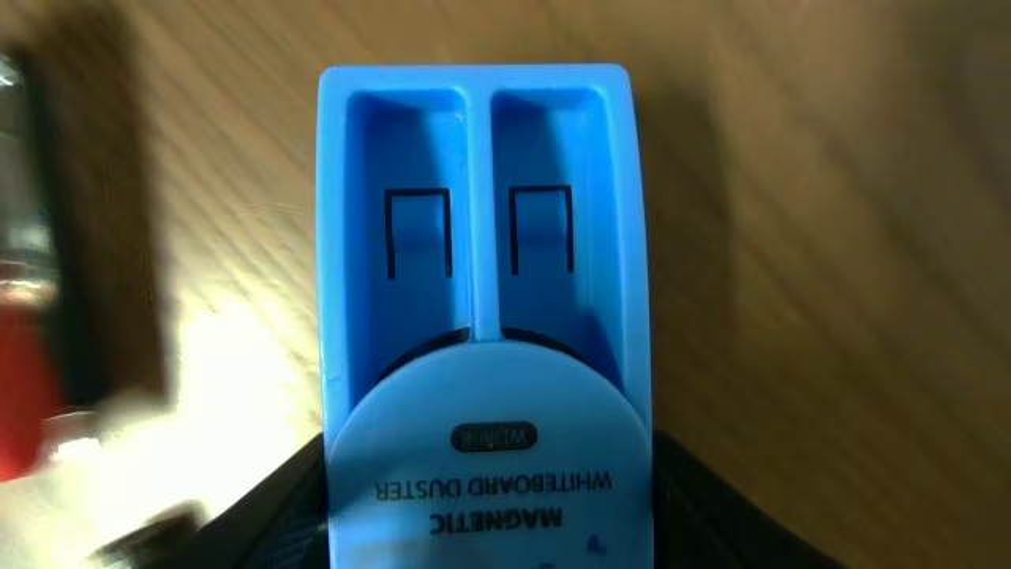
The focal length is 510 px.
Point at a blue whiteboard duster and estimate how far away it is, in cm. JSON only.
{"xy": [482, 226], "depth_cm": 8.0}
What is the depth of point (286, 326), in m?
0.125
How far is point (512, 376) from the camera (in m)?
0.076
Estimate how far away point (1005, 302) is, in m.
0.115
